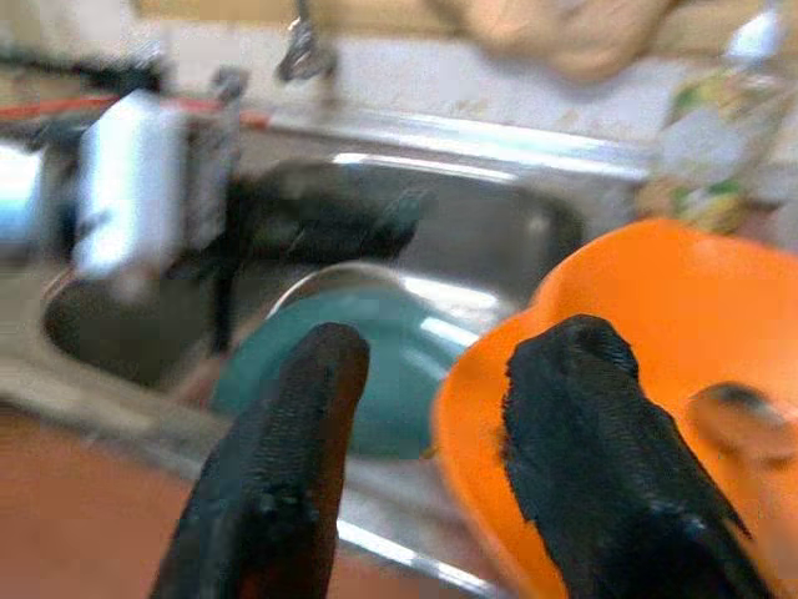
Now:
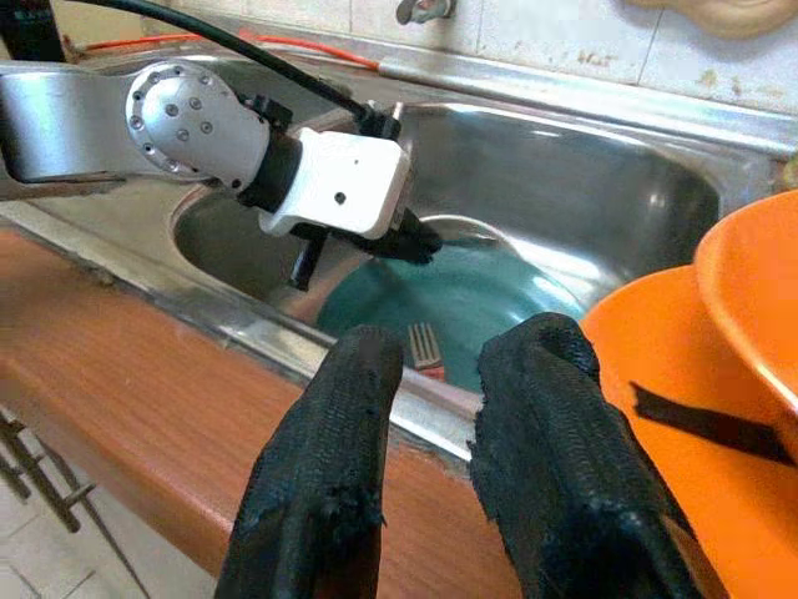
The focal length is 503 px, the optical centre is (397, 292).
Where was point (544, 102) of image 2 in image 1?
[427, 147]
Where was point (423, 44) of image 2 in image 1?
[310, 98]
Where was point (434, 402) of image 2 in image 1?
hidden
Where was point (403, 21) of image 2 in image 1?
[285, 78]
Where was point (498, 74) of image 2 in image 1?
[383, 122]
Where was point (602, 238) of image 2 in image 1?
[494, 271]
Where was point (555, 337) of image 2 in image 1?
on the gripper
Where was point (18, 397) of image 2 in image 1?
out of view
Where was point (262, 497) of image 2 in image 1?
on the gripper
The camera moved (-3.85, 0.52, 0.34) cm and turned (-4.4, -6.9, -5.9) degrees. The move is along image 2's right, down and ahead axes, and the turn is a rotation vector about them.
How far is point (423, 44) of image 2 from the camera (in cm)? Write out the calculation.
In image 1: (310, 98)
Lens distortion: small
With the camera's turn undone = (310, 98) rotated by (4.4, 6.9, 5.9) degrees = (392, 50)
Parallax in x = 392 - 423 = -31 px
Pixels from centre = 392 - 397 = -5 px
Depth = (focal length × move right - pixels from centre × move ahead) / parallax = (503 × (-3.85) - (-5) × 0.34) / (-31) = (-1936.55 - (-1.7)) / (-31) = -1934.85 / (-31) = 62.4 cm
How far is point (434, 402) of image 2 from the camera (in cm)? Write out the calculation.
In image 1: hidden, so can't triangulate
Estimated depth ≈ 20.8 cm
